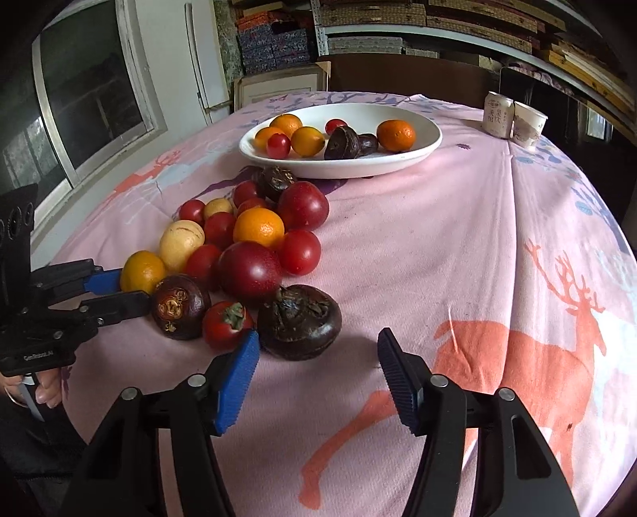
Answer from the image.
### From this vantage point, how far off is the bowl near (398, 167)? Tell me briefly.
Around 21.0 cm.

### please estimate depth for the spot at (116, 340)
Answer in a sentence.
I'd estimate 13.2 cm.

### Which one is less deep in the scene, the dark fruit near (299, 326) or the spot at (446, 145)? Answer in a sentence.
The dark fruit near (299, 326) is the nearer one.

### Now find how far the bowl near (398, 167) is from the spot at (426, 107). Tell me briefly.
About 41.0 cm apart.

### The spot at (426, 107): more than 64 cm from the lens or not? Answer yes or no.
no

